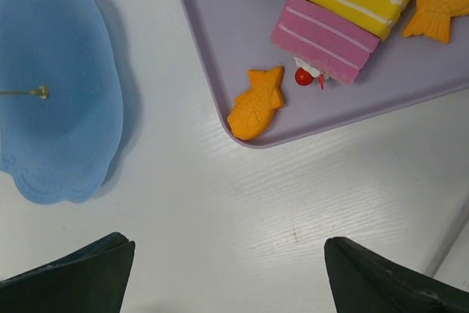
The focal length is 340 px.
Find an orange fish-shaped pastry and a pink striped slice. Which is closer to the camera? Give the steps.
Orange fish-shaped pastry: pixel (257, 101), depth ≈ 26.8 cm
Pink striped slice: pixel (327, 45), depth ≈ 22.2 cm
Compare the depths: 22.2 < 26.8
Answer: pink striped slice
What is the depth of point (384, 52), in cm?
23.4
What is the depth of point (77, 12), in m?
0.328
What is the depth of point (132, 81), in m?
0.330
